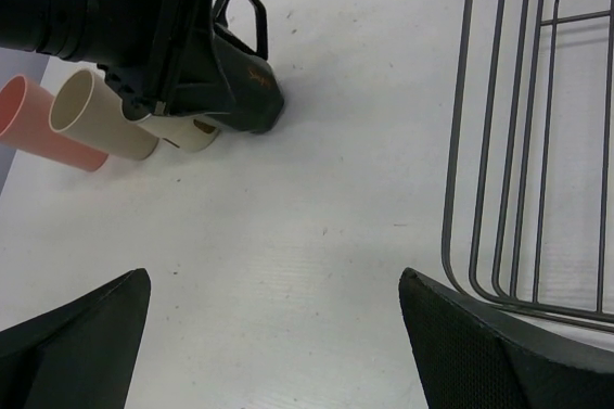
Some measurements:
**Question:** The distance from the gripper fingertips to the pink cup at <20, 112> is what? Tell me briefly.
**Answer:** Looks like 45.0 centimeters.

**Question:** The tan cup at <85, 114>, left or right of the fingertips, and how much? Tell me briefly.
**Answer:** Roughly 19.5 centimeters left for the tan cup at <85, 114>.

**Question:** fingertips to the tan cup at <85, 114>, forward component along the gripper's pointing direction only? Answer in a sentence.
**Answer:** I'd say 27.7 centimeters.

